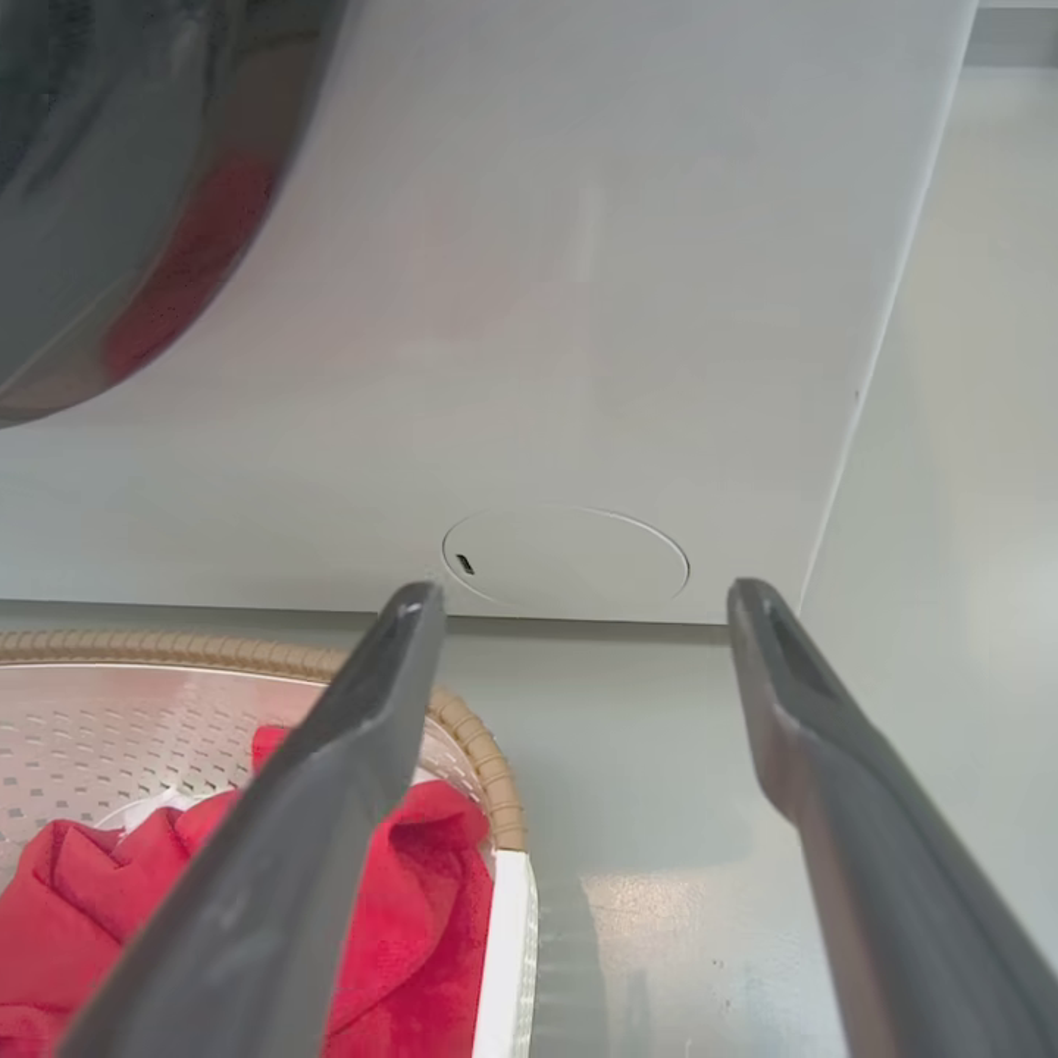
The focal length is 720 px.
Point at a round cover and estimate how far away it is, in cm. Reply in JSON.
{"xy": [565, 563], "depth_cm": 32.5}
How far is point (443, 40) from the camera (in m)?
0.15
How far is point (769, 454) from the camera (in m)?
0.26
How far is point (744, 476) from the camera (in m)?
0.27
